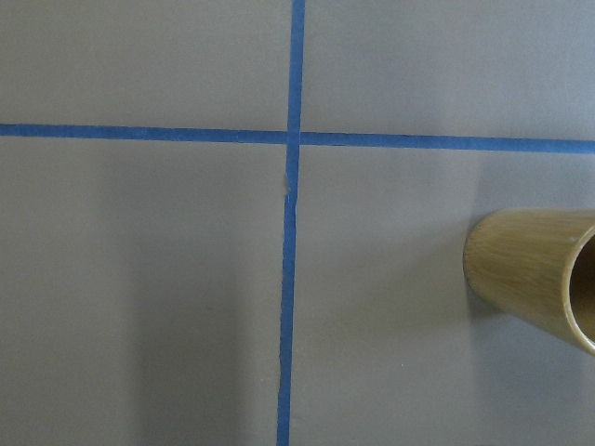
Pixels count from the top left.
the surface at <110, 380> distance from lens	35.0 cm.
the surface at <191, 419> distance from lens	35.1 cm.
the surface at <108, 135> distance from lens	34.0 cm.
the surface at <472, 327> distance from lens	34.6 cm.
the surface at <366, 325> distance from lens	34.6 cm.
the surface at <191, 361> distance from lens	34.9 cm.
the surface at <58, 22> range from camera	33.7 cm.
